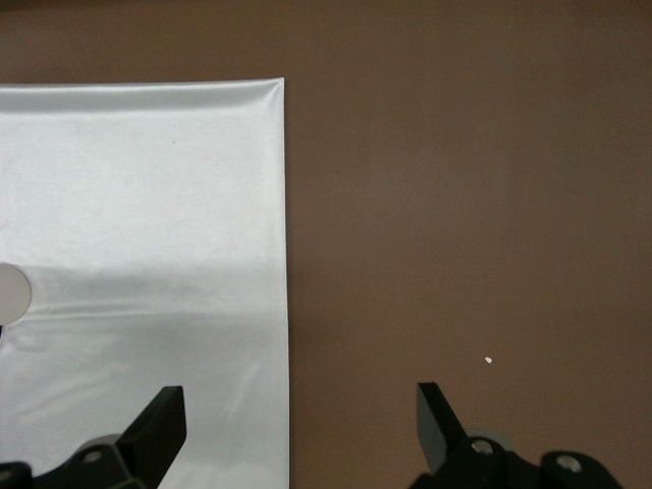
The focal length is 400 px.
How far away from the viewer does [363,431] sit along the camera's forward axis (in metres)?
0.581

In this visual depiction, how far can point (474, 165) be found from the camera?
1.835 feet

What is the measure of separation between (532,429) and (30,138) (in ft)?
2.768

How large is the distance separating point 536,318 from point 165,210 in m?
0.559

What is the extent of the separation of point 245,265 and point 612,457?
24.19 inches

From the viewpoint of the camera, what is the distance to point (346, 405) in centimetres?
57.9

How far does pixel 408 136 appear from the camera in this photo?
21.95 inches

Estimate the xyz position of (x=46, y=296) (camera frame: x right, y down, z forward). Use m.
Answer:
(-0.411, 0.074, 0.568)

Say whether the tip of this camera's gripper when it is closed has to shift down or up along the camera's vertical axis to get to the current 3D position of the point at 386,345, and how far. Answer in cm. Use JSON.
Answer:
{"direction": "down", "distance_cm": 8.6}

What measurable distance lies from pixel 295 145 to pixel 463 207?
254 mm

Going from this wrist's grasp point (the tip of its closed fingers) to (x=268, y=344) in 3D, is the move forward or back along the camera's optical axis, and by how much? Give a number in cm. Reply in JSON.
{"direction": "forward", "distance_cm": 40.9}

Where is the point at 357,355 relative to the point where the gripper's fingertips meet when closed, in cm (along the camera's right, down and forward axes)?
(5.2, 9.9, 41.1)

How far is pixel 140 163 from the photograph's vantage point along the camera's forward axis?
22.03 inches

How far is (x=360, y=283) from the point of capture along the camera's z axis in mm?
569

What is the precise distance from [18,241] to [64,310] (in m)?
0.118

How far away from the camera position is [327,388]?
578 mm

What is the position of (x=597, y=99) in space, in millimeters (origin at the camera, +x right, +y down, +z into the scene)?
(381, -208, 554)

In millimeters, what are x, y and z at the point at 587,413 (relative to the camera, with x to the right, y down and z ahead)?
(383, 248, 578)

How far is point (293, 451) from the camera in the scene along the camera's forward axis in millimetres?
583

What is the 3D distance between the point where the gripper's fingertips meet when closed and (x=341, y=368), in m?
0.430

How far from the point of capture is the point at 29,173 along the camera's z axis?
1.833 feet

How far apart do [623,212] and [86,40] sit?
806 mm
